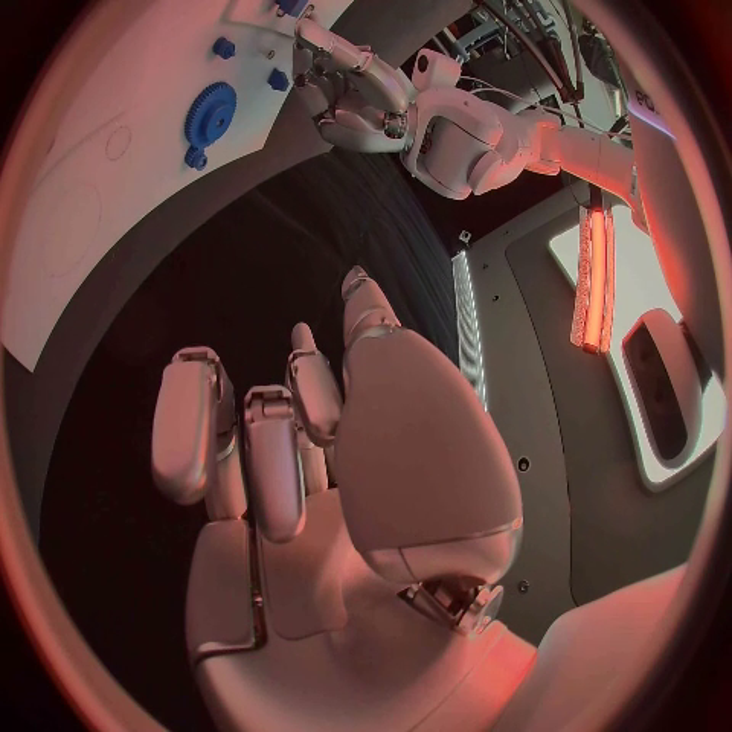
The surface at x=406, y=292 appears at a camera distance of 1.35 m.
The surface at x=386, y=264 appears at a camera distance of 1.24 m.
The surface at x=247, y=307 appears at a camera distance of 0.55 m.
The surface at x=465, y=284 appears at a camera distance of 2.40 m.
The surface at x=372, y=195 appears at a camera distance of 1.41 m.
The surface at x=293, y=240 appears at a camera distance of 0.73 m.
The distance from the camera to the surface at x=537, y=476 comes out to 0.97 m.
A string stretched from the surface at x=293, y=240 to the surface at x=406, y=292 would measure 0.85 m.
